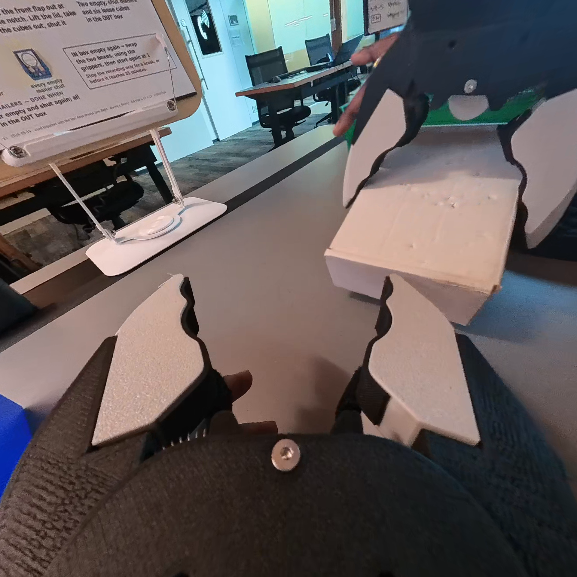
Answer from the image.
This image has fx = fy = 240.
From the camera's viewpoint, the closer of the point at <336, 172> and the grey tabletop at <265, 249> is the grey tabletop at <265, 249>.
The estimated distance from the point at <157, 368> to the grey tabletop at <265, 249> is 26.4 cm.
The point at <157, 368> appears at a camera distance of 7.2 cm.
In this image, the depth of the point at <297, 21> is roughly 411.0 cm.
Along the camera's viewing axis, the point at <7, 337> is 29.6 cm out.
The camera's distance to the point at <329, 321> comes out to 21.9 cm.
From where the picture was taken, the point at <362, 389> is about 7.6 cm away.
